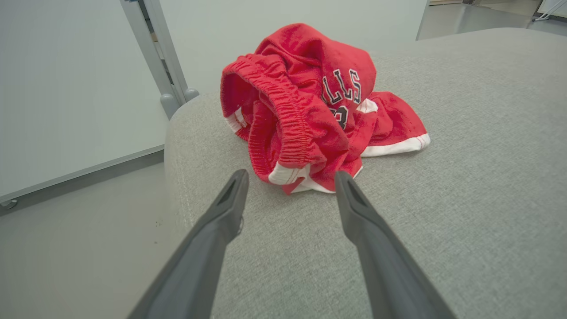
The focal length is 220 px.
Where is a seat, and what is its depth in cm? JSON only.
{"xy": [465, 199], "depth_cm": 16.7}
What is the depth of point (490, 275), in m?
0.129
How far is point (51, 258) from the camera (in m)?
0.529
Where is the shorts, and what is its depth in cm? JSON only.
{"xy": [306, 102], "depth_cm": 15.4}
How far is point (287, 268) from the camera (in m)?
0.151
